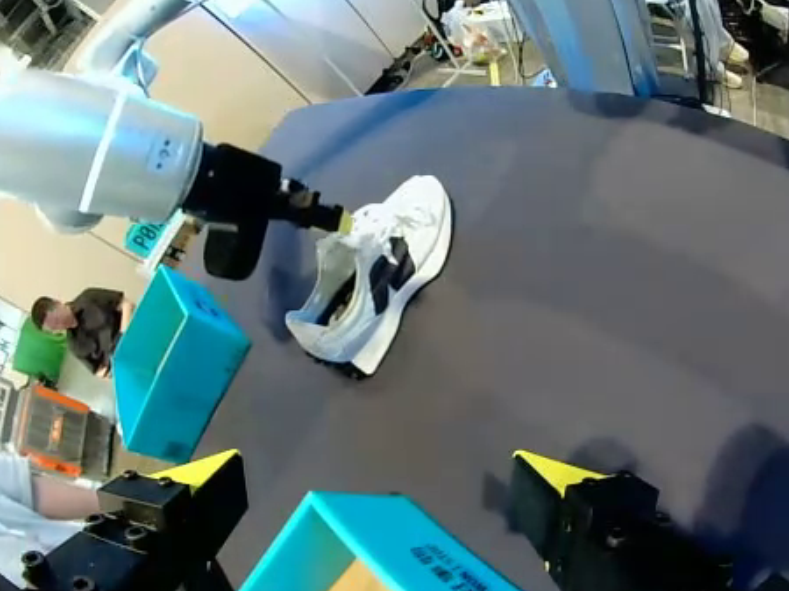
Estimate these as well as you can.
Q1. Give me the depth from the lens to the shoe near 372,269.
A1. around 42.0 centimetres

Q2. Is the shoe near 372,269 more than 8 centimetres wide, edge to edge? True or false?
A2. true

